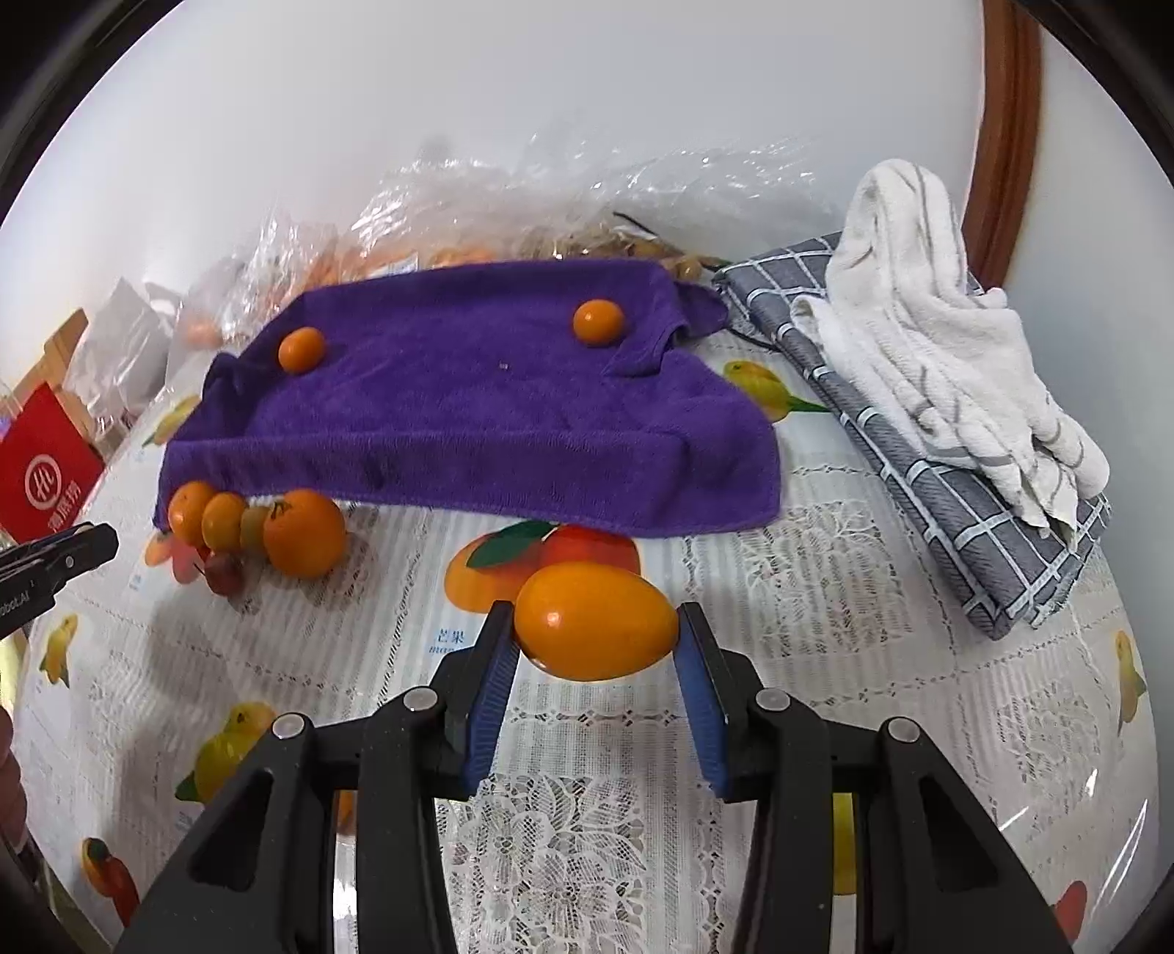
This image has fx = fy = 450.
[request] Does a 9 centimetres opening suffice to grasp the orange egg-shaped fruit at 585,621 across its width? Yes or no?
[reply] yes
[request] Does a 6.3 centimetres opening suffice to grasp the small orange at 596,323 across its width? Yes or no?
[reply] yes
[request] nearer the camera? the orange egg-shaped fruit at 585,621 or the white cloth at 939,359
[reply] the orange egg-shaped fruit
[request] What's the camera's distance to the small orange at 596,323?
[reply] ~27.2 centimetres
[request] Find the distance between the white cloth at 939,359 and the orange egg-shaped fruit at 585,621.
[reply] ~23.4 centimetres
